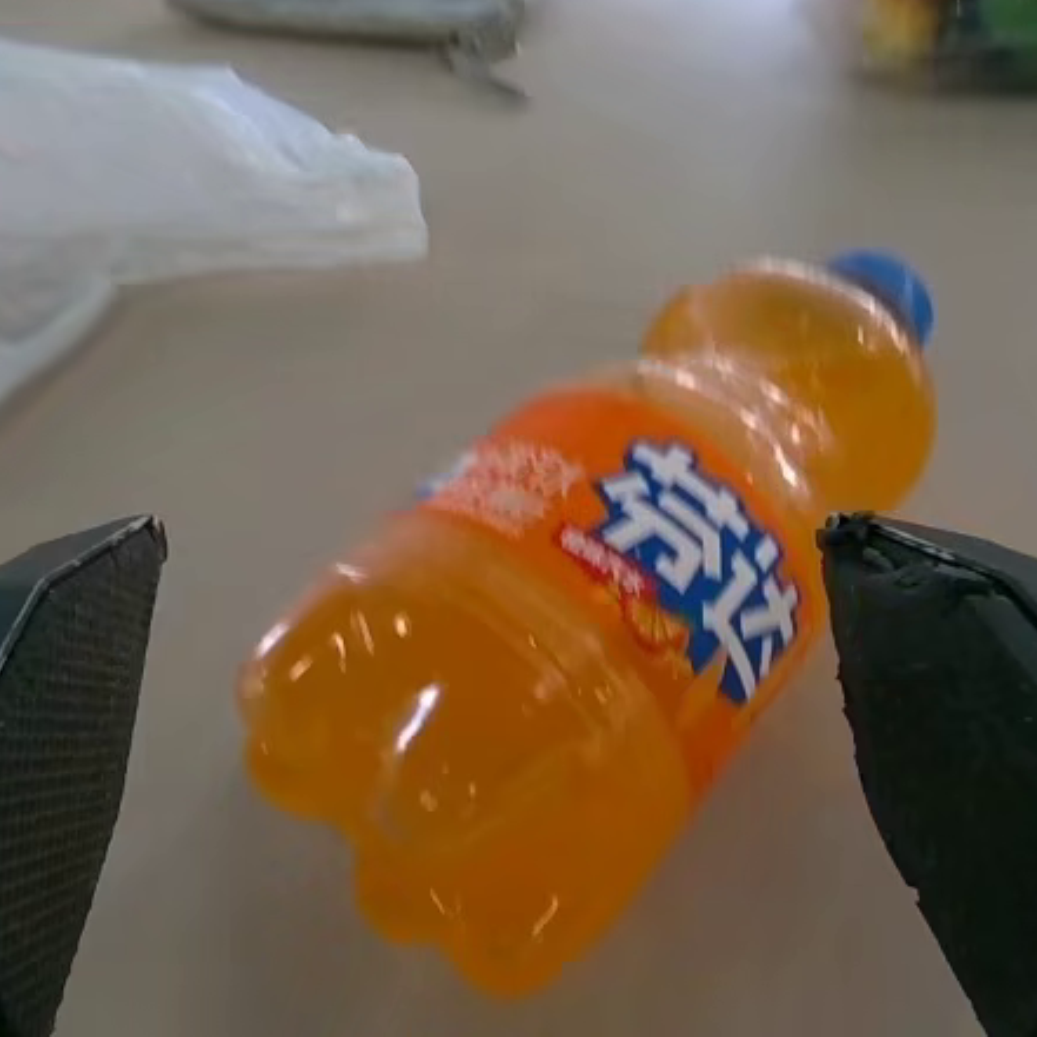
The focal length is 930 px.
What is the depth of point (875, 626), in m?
0.089
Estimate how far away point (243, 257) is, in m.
0.263
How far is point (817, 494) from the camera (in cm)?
14.2
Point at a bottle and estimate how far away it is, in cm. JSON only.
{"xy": [509, 694], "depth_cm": 11.0}
